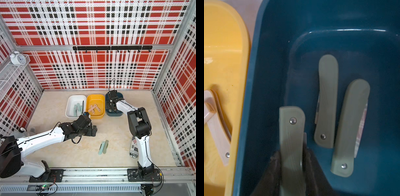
please estimate depth for the blue box near [354, 20]
=> roughly 13.1 cm
please estimate depth for the spot at pixel [360, 79]
=> roughly 13.1 cm
please estimate depth for the sage knife near [291, 128]
=> roughly 9.2 cm
please estimate depth for the spot at pixel [216, 125]
=> roughly 13.7 cm
please estimate depth for the spot at pixel [216, 143]
=> roughly 13.5 cm
please estimate depth for the spot at pixel [272, 159]
=> roughly 7.9 cm
How far from the camera would you say the spot at pixel [379, 162] is?
=> roughly 12.8 cm
Depth reading at the spot at pixel [395, 115]?
=> roughly 13.1 cm
